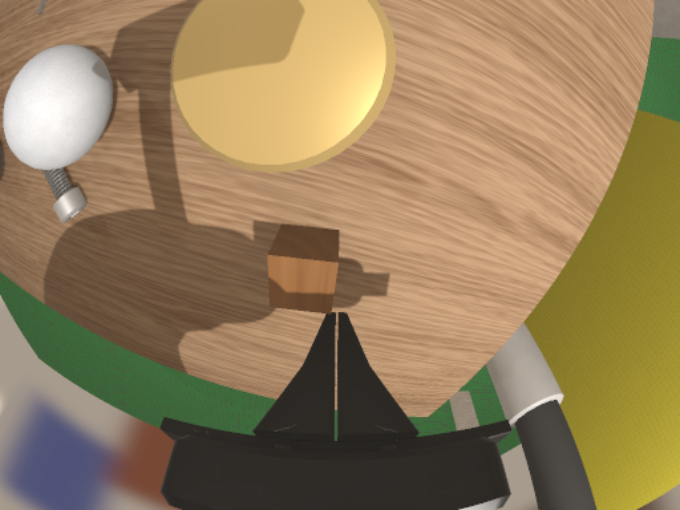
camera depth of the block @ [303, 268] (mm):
121
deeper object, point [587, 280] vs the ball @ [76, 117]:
point [587, 280]
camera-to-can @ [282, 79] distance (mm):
76
